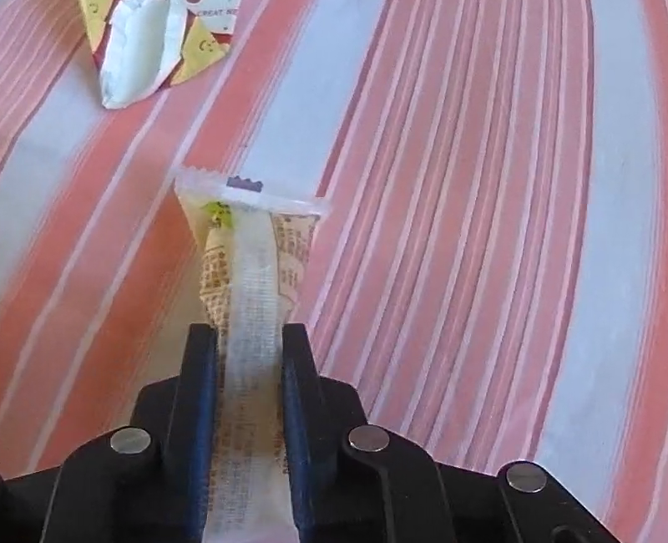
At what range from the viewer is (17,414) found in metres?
0.128

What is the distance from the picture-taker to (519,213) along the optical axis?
0.145m

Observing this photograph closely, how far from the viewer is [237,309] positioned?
119 mm

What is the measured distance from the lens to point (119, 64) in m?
0.152

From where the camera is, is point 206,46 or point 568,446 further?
point 206,46

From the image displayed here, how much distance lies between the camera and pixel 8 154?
0.496 ft

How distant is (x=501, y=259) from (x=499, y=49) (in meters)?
0.076

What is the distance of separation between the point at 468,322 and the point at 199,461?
0.275ft

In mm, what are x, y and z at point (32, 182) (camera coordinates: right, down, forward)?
(-101, -29, 149)

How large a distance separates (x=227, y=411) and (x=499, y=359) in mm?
73

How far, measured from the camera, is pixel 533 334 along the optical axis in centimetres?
13.6

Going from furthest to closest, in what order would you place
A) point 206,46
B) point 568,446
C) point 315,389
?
point 206,46, point 568,446, point 315,389

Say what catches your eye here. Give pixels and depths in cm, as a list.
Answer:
- torn paper wrapper (147, 7): 16.5 cm
- counter (498, 158): 15.0 cm
- pale snack packet (255, 258): 12.6 cm

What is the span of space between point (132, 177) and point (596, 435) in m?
0.162

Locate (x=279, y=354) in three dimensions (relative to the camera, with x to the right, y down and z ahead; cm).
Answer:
(-1.2, 1.9, 11.6)

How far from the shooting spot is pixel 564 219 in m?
0.144

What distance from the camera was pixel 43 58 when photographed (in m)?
0.164

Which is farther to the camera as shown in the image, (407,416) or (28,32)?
(28,32)
